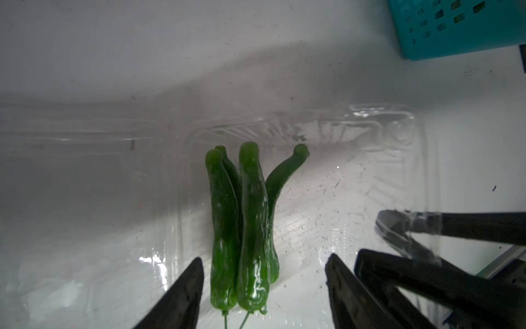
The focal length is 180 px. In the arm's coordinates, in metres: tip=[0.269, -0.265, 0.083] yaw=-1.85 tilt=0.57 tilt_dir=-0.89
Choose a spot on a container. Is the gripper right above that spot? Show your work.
Container: at (441, 28)
Spot straight below the gripper: (250, 247)
Offset right in the image ≈ 0.184 m
Offset up in the image ≈ 0.166 m
Image right, in the arm's axes = (cos(yaw), sin(yaw)) = (cos(-1.85), sin(-1.85)) = (-0.276, -0.961)
Image up, in the arm's axes = (-sin(yaw), cos(yaw)) = (0.961, -0.276)
Move = offset right * image right + offset up * image up = 0.184 * (-0.276, -0.961) + 0.166 * (0.961, -0.276) = (0.109, -0.223) m
Target = tip + move = (0.269, -0.265) + (0.109, -0.223) = (0.378, -0.488) m
Length of the move = sqrt(0.109^2 + (-0.223)^2) = 0.248 m
Lined up (within 0.02 m)? 0.248 >= 0.02, so no
